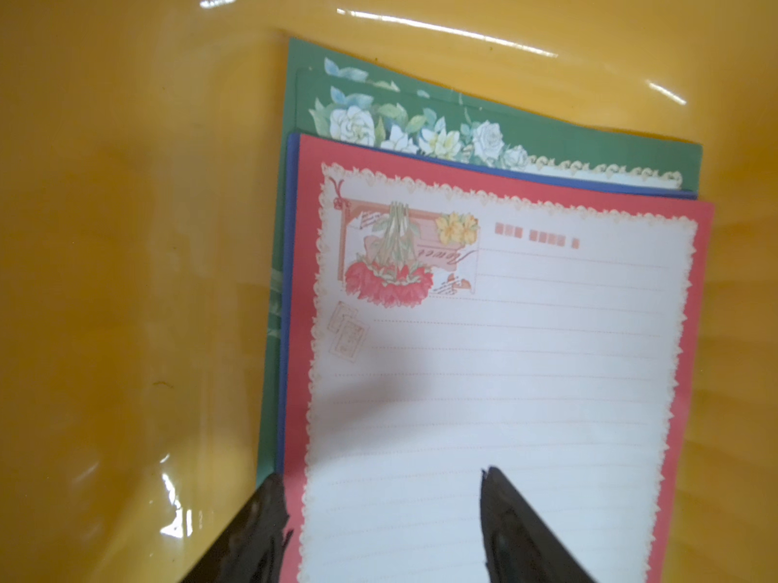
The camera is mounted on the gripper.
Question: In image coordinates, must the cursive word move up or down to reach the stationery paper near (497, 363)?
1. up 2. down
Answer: 2

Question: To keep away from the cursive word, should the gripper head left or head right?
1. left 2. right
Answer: 1

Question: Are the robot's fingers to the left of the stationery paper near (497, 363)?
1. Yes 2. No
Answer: 1

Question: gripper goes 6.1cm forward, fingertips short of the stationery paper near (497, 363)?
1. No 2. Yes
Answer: 1

